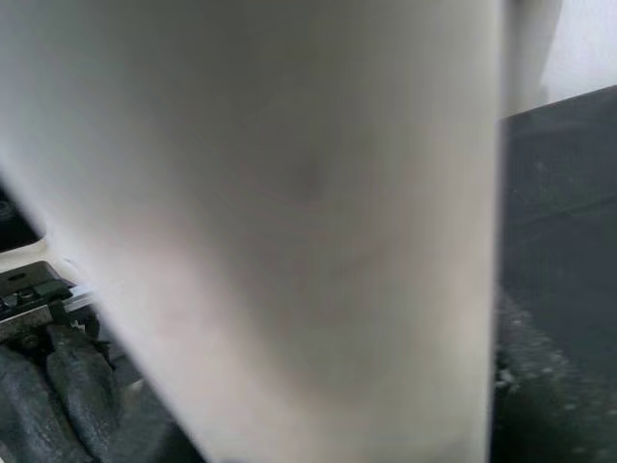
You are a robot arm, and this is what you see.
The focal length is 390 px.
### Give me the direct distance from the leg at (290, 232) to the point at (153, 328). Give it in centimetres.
2.8 cm

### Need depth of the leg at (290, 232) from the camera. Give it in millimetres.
50 mm

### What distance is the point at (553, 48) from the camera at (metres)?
0.798 m

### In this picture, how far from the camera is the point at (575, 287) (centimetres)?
23.2 cm

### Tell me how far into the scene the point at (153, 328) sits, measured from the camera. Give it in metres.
0.060 m

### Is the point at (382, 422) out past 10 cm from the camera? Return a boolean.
False

